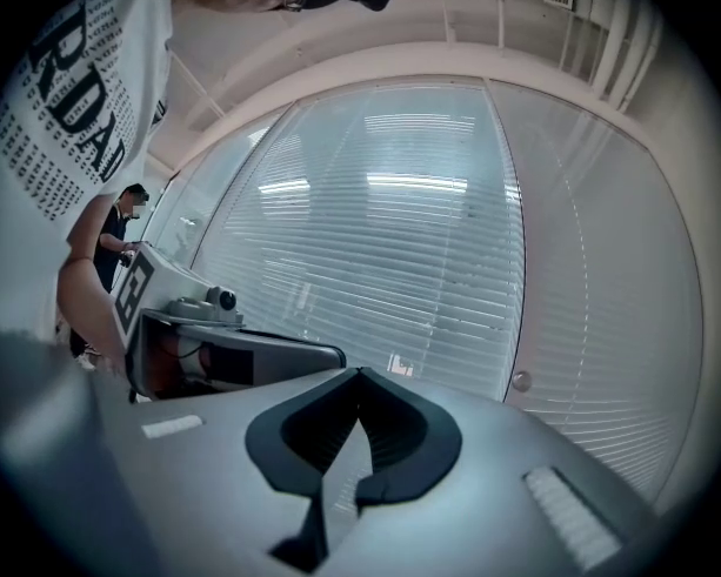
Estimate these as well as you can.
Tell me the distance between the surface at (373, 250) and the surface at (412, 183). Approximately 20.0 centimeters
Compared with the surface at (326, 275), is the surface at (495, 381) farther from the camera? Nope
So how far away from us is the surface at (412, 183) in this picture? Approximately 38.4 centimeters
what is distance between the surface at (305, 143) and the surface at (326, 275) Approximately 57.3 centimeters
